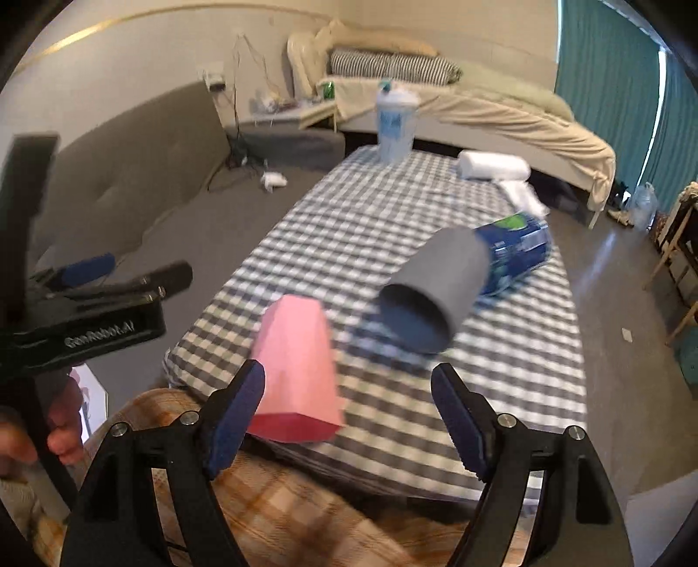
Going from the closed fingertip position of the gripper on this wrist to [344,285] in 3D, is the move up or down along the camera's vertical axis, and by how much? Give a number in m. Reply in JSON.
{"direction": "up", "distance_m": 0.045}

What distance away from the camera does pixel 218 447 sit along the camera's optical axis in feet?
0.205

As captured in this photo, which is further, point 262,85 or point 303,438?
point 262,85

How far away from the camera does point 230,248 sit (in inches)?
25.46

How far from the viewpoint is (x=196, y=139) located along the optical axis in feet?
2.629

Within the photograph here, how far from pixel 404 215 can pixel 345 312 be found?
180 mm

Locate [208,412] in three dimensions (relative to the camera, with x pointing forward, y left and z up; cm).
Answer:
(7.2, 4.5, -3.8)

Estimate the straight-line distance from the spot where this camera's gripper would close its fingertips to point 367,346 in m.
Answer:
0.095

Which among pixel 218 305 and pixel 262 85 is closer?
pixel 218 305

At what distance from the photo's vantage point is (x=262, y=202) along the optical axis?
0.783 m

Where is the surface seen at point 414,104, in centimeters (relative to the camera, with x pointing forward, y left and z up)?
(38.5, -11.8, 34.0)

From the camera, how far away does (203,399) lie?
197 mm

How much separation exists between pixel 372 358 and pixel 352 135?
173.9 centimetres

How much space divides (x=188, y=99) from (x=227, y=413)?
1.164 m

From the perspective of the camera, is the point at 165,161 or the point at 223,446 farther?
the point at 165,161

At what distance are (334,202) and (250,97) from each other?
4.244ft

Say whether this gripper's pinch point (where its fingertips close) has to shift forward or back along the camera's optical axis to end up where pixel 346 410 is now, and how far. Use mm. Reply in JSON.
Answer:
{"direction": "forward", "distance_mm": 58}

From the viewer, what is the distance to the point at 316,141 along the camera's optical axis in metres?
0.866

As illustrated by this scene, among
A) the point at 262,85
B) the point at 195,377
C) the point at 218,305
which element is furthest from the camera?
the point at 262,85

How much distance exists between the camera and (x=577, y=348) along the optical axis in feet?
0.664

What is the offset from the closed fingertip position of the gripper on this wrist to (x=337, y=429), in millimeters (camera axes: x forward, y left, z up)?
(15, 8, -44)

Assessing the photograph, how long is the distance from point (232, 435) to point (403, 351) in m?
0.167

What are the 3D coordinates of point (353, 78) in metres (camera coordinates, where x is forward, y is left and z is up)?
(1.307, -0.028, 1.363)

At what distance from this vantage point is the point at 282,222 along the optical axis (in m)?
0.346

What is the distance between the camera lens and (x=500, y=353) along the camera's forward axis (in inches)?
8.25

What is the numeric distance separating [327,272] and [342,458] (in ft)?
0.599

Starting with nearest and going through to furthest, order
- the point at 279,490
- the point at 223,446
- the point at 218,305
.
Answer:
the point at 223,446 < the point at 279,490 < the point at 218,305
